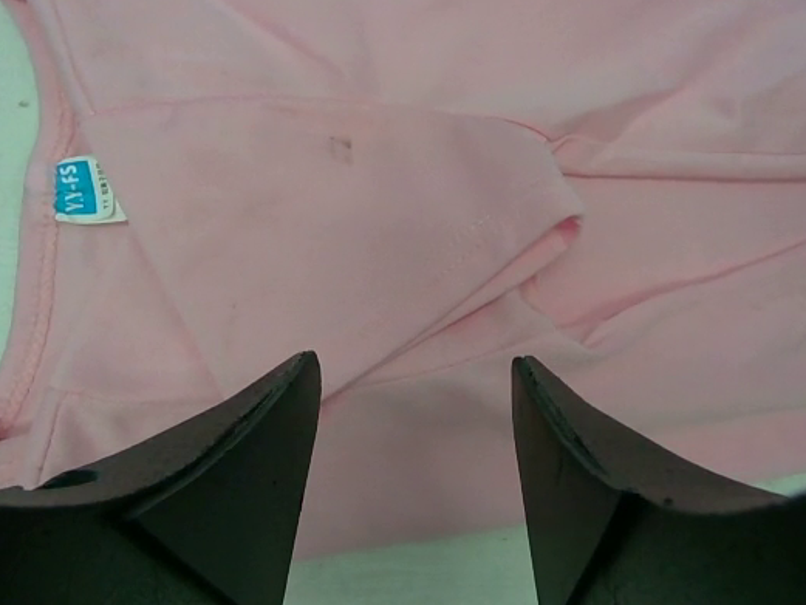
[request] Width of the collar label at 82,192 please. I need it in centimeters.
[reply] 2.0 cm
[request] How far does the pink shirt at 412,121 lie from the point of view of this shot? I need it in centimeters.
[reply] 25.6 cm
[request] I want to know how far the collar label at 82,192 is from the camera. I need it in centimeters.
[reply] 22.8 cm
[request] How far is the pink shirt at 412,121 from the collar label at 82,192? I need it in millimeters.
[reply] 131 mm
